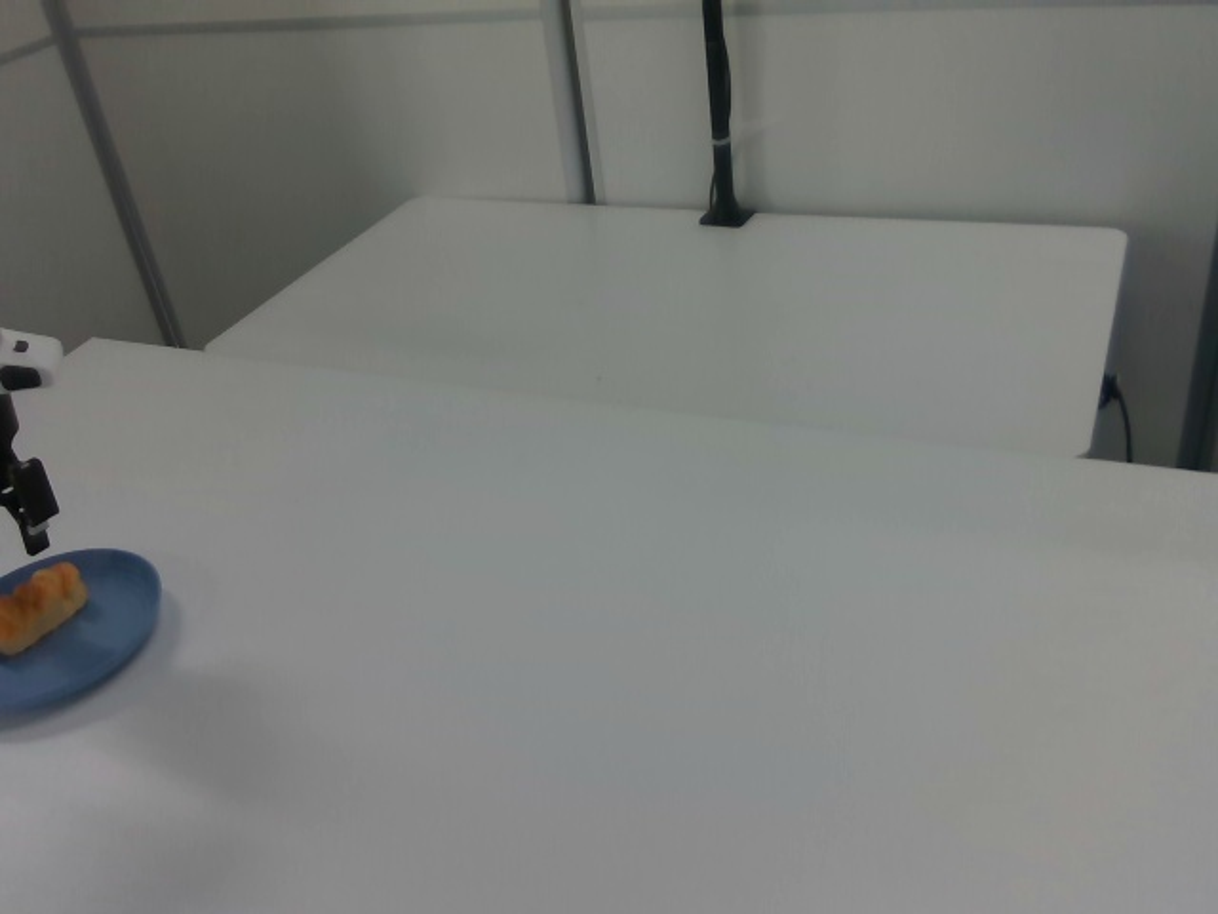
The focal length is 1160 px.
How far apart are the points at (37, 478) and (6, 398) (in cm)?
7.8
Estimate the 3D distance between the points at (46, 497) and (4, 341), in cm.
14.8
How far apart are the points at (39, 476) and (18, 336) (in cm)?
13.0
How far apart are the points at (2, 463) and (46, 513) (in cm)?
5.9
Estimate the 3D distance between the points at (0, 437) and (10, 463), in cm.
2.6
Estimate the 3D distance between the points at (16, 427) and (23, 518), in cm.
8.6
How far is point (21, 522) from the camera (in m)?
1.08
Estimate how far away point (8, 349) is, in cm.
103.0
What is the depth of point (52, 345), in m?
1.06
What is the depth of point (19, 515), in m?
1.08
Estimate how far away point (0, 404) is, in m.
1.05
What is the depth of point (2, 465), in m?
1.06
